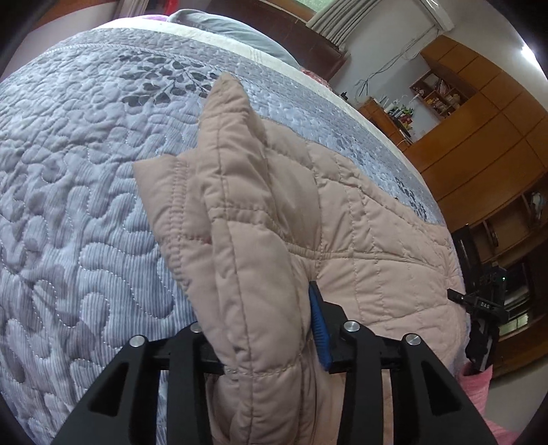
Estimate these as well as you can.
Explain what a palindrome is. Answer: A palindrome is a word or phrase that reads the same forwards and backwards, such as "level".
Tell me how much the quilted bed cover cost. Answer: Can't tell its price from a photo.
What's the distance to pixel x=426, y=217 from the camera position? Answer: Approx. 46.5 centimeters.
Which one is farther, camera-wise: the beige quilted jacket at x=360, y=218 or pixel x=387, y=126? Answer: Pixel x=387, y=126.
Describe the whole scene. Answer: A beige padded garment or piece of fabric lies bunched up on a bed with a grey-blue quilted cover. Black gripper fingers reach in from the bottom edge, and another black gripper is at the right. Wooden furniture with shelves stands in the background.
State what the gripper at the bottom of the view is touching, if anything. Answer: The black gripper fingers at the bottom are up against the beige padded fabric item.
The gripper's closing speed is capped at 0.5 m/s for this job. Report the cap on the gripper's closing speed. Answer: The gripper's closing speed is capped at 0.5 m/s.
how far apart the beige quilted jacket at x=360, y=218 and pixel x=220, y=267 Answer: Approx. 15.0 centimeters.
